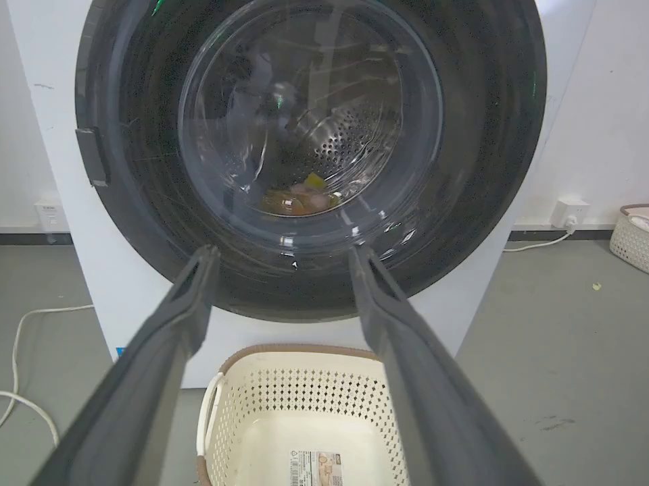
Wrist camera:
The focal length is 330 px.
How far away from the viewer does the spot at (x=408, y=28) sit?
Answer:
The depth is 0.343 meters.
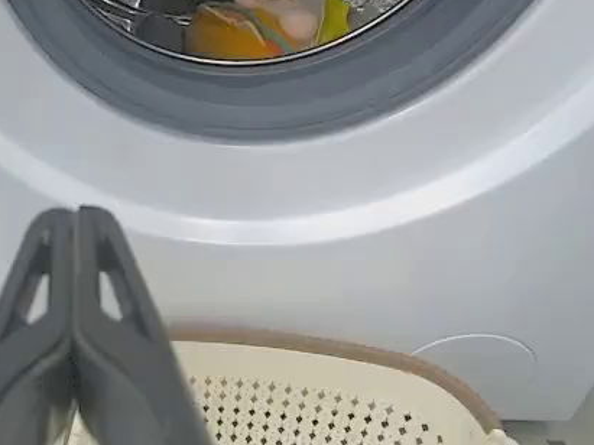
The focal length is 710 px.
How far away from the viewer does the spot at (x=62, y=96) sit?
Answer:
The depth is 0.453 meters.
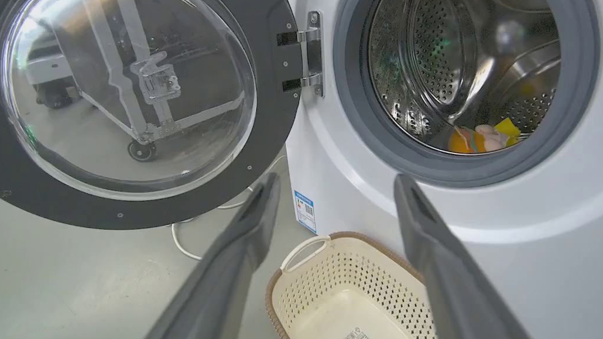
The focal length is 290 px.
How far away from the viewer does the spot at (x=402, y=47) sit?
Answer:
The depth is 0.730 meters.
